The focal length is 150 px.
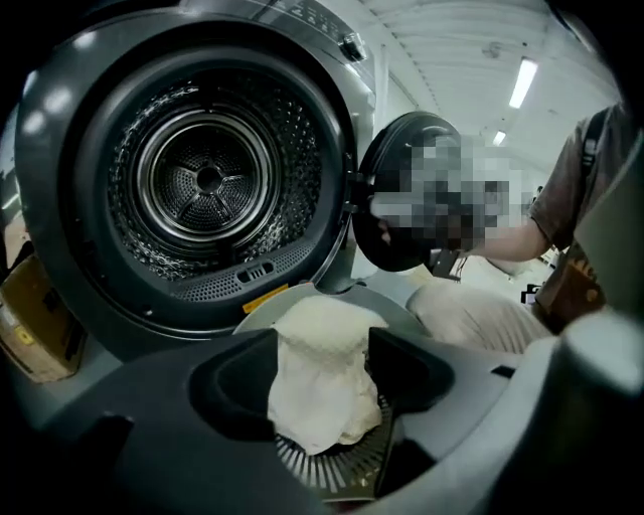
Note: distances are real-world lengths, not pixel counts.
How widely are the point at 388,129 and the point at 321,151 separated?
149 millimetres

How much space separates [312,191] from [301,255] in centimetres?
28.2

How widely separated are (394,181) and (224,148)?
59.9cm

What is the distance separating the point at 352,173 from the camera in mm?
289

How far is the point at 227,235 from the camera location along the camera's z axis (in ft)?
1.92

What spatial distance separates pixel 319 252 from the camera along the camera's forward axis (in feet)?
1.17

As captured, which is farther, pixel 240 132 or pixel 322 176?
pixel 240 132

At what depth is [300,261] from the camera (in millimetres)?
327

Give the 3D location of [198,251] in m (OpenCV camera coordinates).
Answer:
(-0.491, -0.018, 0.501)

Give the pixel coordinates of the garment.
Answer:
(322, 387)

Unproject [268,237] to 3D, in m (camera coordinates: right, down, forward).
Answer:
(-0.245, -0.084, 0.652)

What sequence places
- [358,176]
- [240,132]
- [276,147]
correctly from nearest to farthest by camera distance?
[358,176]
[240,132]
[276,147]

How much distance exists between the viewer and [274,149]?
0.54 meters

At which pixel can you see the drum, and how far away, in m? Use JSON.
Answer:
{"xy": [206, 181], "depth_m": 0.451}

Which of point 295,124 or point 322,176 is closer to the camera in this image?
point 322,176

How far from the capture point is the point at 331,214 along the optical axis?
33.7 cm

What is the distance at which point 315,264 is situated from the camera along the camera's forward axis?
1.167ft

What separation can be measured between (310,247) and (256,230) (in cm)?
42.5

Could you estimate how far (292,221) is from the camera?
589 millimetres
